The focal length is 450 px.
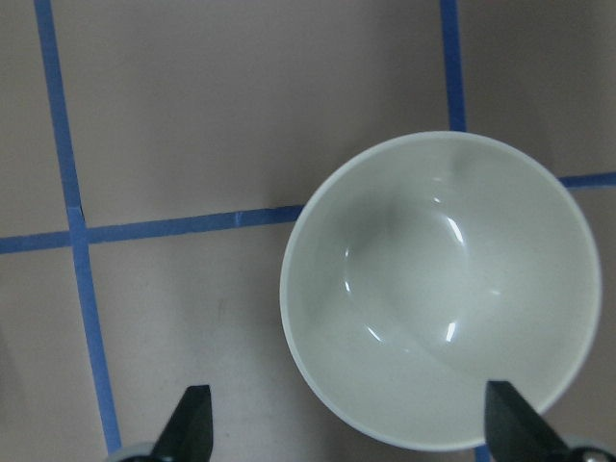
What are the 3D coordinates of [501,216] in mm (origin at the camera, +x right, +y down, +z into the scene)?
(100, -9, 234)

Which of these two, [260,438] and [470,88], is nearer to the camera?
[470,88]

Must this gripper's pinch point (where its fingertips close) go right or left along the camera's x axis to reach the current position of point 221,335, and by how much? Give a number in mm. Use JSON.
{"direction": "left", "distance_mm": 63}

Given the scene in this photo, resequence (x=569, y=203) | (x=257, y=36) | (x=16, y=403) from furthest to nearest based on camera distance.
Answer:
1. (x=16, y=403)
2. (x=257, y=36)
3. (x=569, y=203)

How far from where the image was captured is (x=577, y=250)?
0.216 metres

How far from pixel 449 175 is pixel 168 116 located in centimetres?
15.2

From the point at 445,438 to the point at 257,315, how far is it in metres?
0.116

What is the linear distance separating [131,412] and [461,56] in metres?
0.273

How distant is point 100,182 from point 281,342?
0.134m

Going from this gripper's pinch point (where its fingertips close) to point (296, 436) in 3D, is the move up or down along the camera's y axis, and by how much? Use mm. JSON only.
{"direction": "down", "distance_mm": 63}

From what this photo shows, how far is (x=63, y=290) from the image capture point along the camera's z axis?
0.821ft

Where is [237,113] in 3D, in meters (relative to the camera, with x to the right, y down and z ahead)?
(-0.039, -0.065, 0.241)

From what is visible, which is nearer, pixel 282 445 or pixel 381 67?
pixel 381 67

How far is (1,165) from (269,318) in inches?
6.67

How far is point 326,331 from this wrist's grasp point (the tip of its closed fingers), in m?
0.081

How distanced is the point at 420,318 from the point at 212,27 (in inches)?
7.71

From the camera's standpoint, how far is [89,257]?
0.249 metres

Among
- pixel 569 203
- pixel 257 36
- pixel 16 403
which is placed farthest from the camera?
pixel 16 403

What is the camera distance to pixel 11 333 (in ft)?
0.830

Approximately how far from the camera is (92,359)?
0.840ft

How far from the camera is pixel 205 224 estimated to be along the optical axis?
248mm

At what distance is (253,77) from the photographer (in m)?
0.239

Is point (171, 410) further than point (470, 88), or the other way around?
point (171, 410)

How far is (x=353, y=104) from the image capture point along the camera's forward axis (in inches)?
9.46

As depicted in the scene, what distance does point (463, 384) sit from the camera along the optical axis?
0.798ft

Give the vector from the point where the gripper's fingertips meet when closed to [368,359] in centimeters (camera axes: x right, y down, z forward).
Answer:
(1.9, 1.2, 8.5)

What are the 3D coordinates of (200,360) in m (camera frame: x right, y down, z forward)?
(-0.063, 0.073, 0.257)
